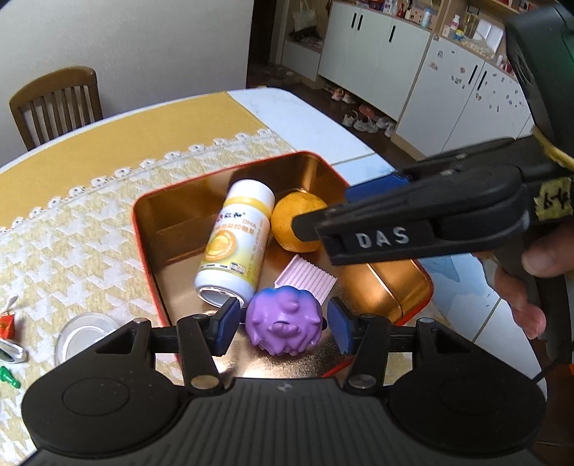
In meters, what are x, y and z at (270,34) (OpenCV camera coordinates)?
(-0.151, -2.244, 2.322)

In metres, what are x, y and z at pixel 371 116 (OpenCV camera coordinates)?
(0.743, -1.051, 2.056)

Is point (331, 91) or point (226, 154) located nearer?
point (226, 154)

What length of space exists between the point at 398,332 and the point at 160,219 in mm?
209

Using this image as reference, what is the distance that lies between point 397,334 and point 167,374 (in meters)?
0.169

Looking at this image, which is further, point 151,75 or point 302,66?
point 302,66

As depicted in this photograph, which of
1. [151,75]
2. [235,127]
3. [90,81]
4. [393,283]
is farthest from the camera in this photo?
[151,75]

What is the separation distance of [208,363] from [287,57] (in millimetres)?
3110

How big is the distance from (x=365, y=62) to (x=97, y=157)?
214.2cm

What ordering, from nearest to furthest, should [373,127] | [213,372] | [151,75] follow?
[213,372], [151,75], [373,127]

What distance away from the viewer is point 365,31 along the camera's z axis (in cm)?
157.3

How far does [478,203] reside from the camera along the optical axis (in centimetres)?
6.9

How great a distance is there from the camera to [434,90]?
1.408m

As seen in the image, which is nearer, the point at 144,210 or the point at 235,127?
the point at 144,210

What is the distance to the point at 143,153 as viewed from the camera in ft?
1.047

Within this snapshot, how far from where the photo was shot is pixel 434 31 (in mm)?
1170

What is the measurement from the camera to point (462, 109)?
130.6 cm

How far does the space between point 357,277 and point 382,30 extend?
83.22 inches

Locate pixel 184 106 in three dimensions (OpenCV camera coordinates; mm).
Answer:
(-175, -232, 407)

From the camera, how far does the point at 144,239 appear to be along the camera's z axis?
20.0cm

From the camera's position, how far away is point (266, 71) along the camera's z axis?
2.416 metres

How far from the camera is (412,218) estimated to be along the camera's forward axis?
84 millimetres

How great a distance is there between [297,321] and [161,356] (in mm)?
114
